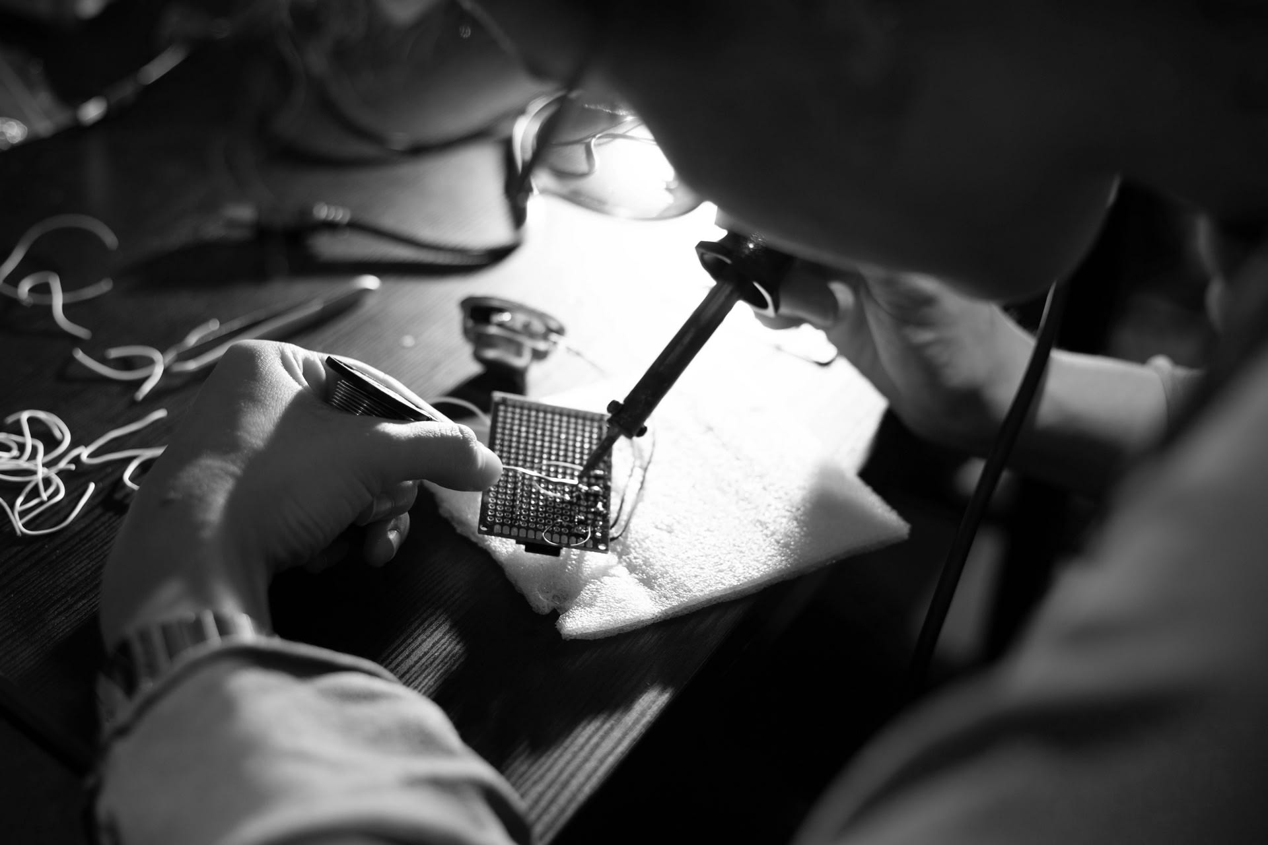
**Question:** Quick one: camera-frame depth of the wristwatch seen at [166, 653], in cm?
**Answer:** About 45.6 cm

